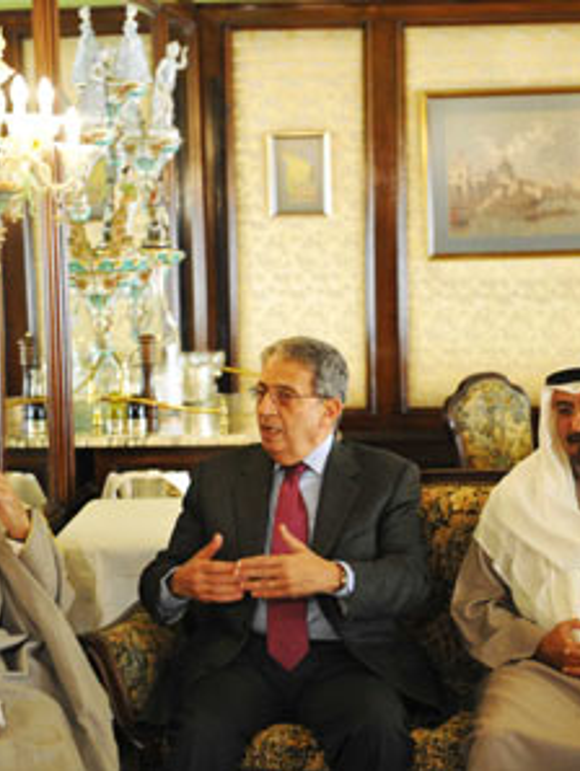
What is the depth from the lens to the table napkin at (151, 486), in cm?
469.1
